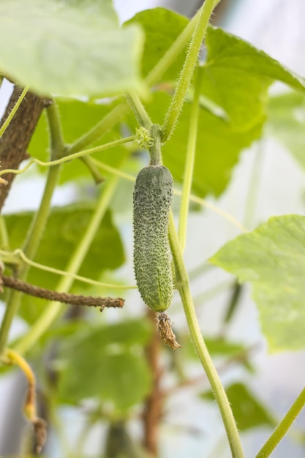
Would you say the small green cucumber near x=153, y=235 or the green vine stem near x=189, y=160 is farther from the camera?
green vine stem
I need the length of the small green cucumber near x=153, y=235. (Unit: cm)
8.6
Let's figure out how wide the brown dry stem near x=166, y=331 is. (Unit: cm)
0.8
The brown dry stem near x=166, y=331, length end to end? (Unit: cm)
2.5
Let me know the length of the green vine stem near x=189, y=160. (Unit: cm)
13.7
